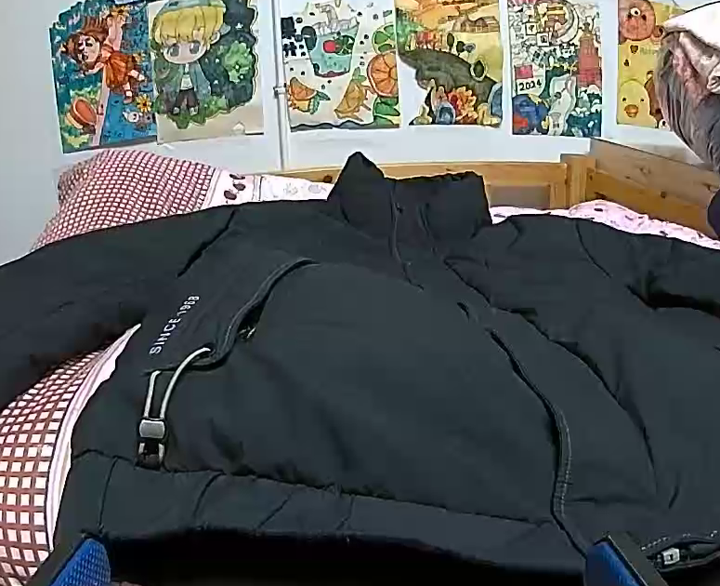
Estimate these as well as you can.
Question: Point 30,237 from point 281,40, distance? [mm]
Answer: approximately 799 mm

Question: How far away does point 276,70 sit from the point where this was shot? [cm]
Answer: approximately 125.8 cm

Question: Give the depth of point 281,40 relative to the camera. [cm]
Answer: approximately 123.5 cm

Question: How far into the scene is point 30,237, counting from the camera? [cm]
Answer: approximately 131.5 cm

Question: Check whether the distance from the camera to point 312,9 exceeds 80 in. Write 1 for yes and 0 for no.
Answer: 0

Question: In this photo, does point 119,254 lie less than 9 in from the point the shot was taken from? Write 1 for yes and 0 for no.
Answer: 0

